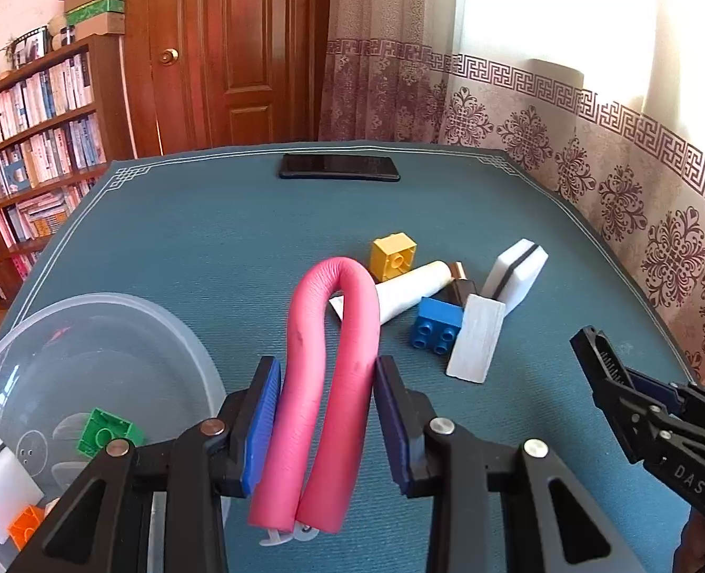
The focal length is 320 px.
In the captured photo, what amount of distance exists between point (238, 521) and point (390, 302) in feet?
0.584

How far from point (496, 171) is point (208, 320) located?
51.3 centimetres

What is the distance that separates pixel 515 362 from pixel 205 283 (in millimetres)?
261

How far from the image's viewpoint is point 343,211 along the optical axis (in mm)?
354

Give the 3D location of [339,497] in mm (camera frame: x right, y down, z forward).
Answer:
(-3, 68, 88)

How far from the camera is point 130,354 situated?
0.619 feet

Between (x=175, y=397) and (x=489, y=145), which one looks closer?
(x=175, y=397)

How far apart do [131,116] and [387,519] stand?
1.442 meters

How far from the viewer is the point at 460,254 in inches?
12.35

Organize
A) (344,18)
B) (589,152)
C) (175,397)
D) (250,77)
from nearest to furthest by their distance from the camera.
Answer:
(175,397) → (589,152) → (344,18) → (250,77)

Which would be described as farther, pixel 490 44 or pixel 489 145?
pixel 489 145

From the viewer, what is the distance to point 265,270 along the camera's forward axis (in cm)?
27.3

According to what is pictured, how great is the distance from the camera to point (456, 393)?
0.201m

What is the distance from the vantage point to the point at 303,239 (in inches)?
12.21

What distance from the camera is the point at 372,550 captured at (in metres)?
0.126

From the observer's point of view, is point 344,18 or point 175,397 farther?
point 344,18

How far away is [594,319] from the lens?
10.22 inches

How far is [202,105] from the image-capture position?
1009 millimetres

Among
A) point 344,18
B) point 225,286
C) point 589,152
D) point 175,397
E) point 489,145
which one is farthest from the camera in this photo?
point 344,18

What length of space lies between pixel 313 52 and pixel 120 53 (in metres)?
0.772

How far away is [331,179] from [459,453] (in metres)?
0.393

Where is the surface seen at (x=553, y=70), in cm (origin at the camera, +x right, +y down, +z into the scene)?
(38.0, -38.9, 40.8)

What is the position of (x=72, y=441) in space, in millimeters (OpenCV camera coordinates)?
(-177, 103, 131)
